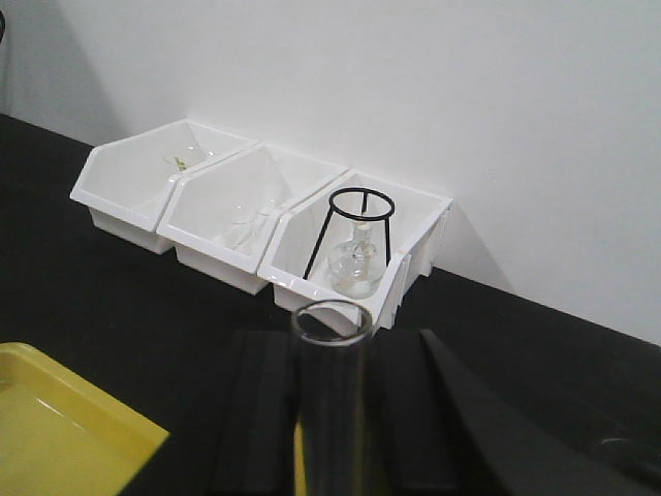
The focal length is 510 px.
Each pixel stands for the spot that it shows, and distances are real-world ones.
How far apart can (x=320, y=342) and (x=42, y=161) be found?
38.98 inches

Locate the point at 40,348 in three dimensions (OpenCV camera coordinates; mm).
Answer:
(-306, 124, 541)

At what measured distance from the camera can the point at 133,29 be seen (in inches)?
33.28

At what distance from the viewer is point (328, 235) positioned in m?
0.638

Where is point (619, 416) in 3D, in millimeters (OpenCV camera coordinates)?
(303, 195, 538)

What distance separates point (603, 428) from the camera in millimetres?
523

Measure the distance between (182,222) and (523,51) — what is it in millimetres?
469

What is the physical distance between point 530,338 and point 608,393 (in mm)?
102

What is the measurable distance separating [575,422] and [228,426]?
544 millimetres

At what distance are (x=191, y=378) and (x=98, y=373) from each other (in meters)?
0.093

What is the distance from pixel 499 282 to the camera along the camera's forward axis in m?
0.717

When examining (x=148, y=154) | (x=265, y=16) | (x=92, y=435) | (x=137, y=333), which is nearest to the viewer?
(x=92, y=435)

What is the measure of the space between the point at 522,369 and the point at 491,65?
357 mm

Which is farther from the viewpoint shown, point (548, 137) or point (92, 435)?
point (548, 137)

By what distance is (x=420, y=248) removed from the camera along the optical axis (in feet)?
2.163

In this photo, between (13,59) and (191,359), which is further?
(13,59)

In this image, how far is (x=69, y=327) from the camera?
0.573m

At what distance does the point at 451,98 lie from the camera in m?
0.644

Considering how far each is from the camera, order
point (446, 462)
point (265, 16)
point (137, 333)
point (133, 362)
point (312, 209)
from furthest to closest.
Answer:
point (265, 16), point (312, 209), point (137, 333), point (133, 362), point (446, 462)

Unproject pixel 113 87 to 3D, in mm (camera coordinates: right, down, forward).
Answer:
(-393, -260, 926)

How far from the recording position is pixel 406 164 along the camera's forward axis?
71.1 centimetres

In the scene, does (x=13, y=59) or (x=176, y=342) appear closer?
(x=176, y=342)

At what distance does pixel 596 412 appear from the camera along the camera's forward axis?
0.541 metres
